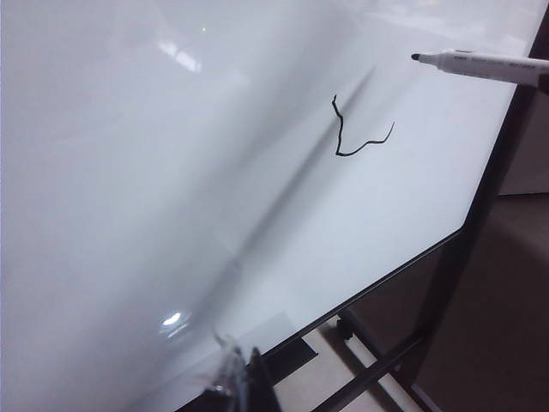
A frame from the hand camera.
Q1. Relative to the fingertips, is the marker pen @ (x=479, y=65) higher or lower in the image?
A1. Higher.

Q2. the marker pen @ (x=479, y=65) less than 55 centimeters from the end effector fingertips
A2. Yes.

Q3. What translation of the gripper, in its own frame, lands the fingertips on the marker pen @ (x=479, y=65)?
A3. Right by 13.0 centimeters, up by 3.8 centimeters, forward by 19.1 centimeters.

